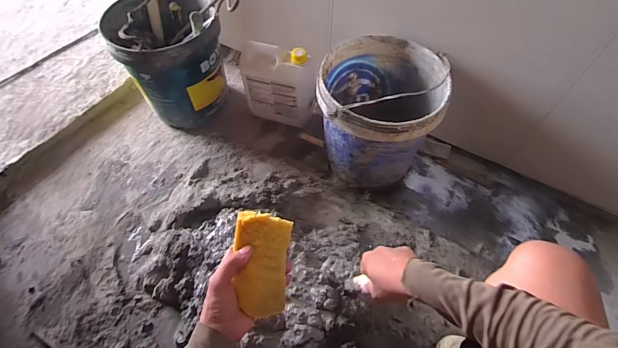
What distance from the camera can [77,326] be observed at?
2.384 feet

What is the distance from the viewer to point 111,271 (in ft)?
2.611

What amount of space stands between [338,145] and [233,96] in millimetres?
485

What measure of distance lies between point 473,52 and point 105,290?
1.023 metres

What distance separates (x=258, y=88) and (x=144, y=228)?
1.643 feet

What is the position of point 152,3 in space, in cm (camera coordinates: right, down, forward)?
(-46.1, -50.2, 97.6)

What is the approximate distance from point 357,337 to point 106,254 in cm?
63.1

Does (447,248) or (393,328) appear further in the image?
(447,248)

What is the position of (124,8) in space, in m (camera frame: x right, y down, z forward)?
(-0.501, -0.448, 0.901)

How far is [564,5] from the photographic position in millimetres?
629

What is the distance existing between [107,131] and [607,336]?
124.6cm

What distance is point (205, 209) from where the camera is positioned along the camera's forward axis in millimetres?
844

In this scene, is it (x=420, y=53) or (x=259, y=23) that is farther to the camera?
(x=259, y=23)

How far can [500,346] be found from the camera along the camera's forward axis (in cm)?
39.7

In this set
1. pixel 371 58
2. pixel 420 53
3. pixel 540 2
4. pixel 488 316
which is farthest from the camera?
pixel 371 58

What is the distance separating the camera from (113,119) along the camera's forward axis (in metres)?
1.109

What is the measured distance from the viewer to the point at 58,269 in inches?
32.21

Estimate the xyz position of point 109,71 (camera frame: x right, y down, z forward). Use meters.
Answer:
(-0.704, -0.359, 1.167)

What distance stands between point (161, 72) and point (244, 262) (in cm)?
62.5

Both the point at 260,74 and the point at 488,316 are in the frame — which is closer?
the point at 488,316

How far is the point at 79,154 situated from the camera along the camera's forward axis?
100.8 cm

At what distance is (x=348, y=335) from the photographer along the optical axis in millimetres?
662

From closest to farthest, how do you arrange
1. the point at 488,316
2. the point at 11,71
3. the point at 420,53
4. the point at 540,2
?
the point at 488,316 → the point at 540,2 → the point at 420,53 → the point at 11,71
